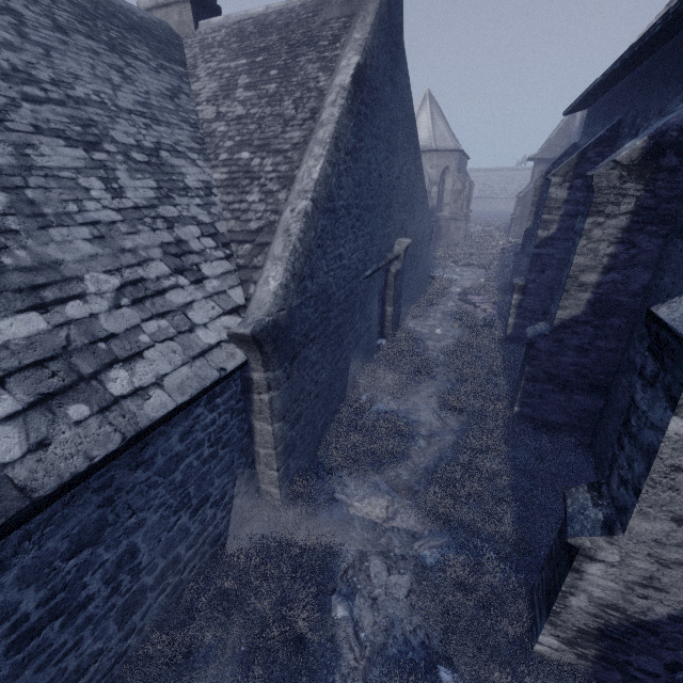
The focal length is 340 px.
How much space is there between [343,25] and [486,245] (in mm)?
25412

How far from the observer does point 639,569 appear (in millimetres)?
2746

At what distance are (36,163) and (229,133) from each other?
148 inches

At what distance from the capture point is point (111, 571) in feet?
10.5

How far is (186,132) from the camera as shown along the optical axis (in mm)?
6672

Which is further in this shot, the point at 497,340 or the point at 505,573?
the point at 497,340

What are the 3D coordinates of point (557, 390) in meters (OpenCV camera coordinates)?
(4.18, 0.94, 6.61)

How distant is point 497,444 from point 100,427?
628cm

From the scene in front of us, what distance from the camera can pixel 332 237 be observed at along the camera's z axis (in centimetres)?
593

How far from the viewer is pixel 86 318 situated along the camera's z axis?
3320mm

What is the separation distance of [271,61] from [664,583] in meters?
10.3

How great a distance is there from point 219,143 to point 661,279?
7.97 meters

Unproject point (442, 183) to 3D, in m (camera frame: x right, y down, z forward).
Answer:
(8.61, -13.53, 29.16)

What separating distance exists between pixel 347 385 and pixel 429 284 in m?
11.0

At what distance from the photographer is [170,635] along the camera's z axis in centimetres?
384

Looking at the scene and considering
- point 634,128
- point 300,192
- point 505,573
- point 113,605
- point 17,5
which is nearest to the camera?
point 113,605

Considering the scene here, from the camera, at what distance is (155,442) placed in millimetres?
3455

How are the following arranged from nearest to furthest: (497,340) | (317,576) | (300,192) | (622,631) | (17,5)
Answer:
(622,631) < (317,576) < (300,192) < (17,5) < (497,340)

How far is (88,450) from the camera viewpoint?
269 centimetres

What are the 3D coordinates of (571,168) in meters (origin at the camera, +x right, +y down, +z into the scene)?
(5.79, -4.36, 8.59)

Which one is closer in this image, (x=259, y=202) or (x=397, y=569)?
(x=397, y=569)

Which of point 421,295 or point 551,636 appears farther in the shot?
point 421,295

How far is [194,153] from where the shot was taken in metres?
6.44
